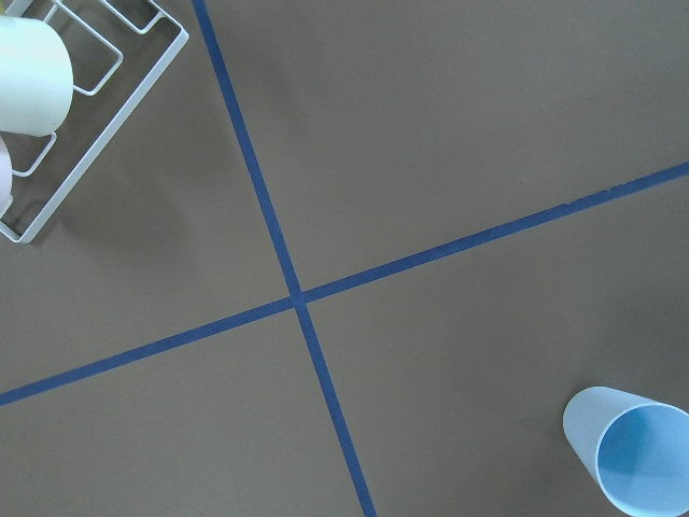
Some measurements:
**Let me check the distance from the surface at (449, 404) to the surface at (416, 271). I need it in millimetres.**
112

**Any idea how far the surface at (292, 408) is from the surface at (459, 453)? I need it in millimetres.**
143

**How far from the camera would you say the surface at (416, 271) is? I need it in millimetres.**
412

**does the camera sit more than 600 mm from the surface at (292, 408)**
no

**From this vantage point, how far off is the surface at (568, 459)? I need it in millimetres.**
409

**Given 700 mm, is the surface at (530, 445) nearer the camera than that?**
yes

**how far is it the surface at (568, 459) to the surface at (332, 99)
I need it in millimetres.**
354

